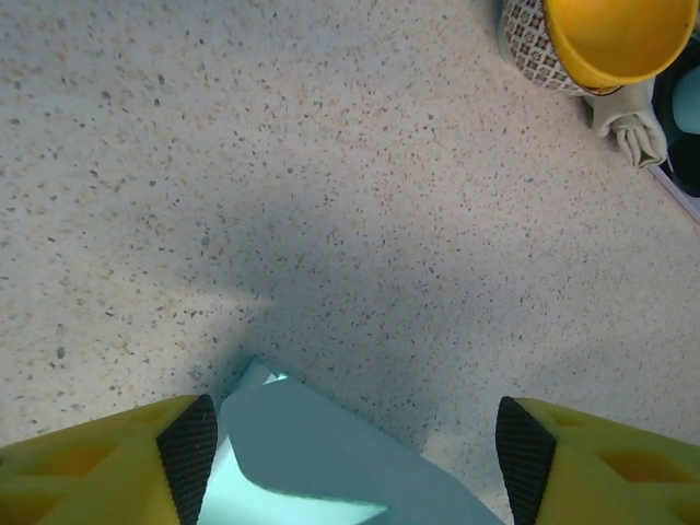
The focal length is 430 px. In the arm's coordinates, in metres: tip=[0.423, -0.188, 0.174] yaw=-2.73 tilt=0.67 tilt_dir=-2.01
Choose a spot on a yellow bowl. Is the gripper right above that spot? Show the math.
Yellow bowl: at (610, 43)
Going straight down, the gripper lands at: (209, 312)
Gap right in the picture ≈ 0.253 m
Gap up in the picture ≈ 0.173 m
Picture right, in the arm's axes = (cos(yaw), sin(yaw)) = (cos(-2.73), sin(-2.73)) = (-0.916, -0.400)
Picture up, in the arm's axes = (-sin(yaw), cos(yaw)) = (0.400, -0.916)
Move = gap right * picture right + gap up * picture up = 0.253 * (-0.916, -0.400) + 0.173 * (0.400, -0.916) = (-0.163, -0.260) m
New position = tip + move = (0.423, -0.188) + (-0.163, -0.260) = (0.260, -0.448) m
Length of the move = sqrt((-0.163)^2 + (-0.260)^2) = 0.307 m
Lined up (within 0.02 m)? 0.307 >= 0.02, so no
